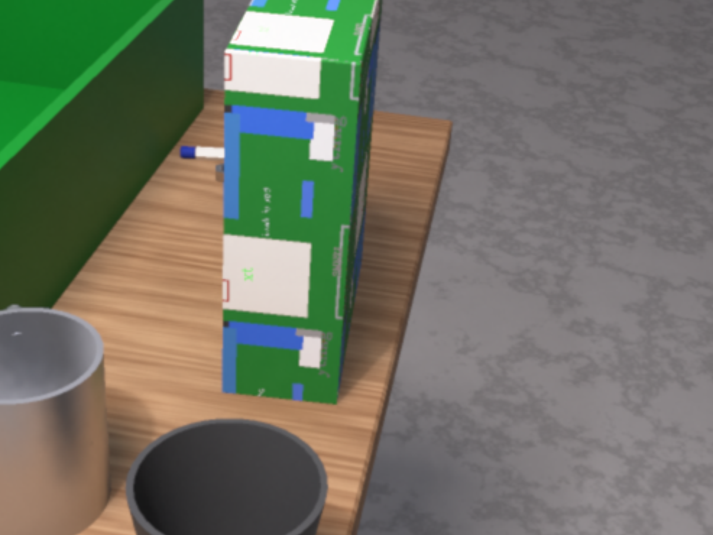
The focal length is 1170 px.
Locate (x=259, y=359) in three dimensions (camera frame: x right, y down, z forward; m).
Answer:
(-0.054, 0.051, 0.649)

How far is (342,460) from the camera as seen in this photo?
622 millimetres

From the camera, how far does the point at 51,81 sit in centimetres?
99.8

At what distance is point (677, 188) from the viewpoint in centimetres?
235.3

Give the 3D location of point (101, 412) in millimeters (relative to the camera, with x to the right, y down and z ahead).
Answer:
(-120, 68, 553)

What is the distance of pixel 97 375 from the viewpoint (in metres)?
0.538

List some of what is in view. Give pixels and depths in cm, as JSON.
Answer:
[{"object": "box", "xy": [297, 175], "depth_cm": 58.8}, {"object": "mug", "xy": [29, 444], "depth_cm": 52.3}]

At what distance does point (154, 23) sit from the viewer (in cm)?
83.1

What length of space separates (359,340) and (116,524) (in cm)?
20.3

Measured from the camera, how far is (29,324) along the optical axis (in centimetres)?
57.4

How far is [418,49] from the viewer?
2.921m

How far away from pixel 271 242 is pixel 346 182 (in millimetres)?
54

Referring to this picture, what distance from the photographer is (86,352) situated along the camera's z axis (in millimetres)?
570

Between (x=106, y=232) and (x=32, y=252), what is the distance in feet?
0.397

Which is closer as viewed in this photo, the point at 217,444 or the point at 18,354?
the point at 217,444

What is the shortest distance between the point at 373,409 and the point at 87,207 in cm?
24.0

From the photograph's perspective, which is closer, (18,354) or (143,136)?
(18,354)
